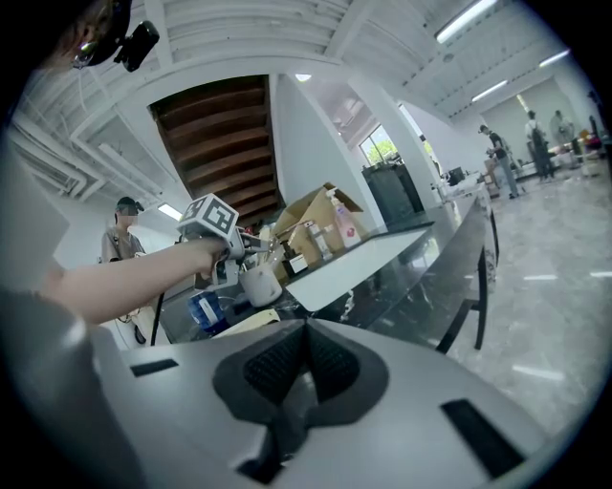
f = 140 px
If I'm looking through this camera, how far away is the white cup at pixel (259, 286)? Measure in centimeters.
31.1 centimeters.
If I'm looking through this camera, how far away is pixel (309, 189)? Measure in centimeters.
162.8 centimeters.
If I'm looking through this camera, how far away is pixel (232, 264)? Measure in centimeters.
25.2 centimeters.
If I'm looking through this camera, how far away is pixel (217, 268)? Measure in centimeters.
23.3 centimeters.
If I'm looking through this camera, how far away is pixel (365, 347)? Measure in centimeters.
6.6 centimeters.
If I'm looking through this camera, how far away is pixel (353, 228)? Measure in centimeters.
59.4 centimeters.
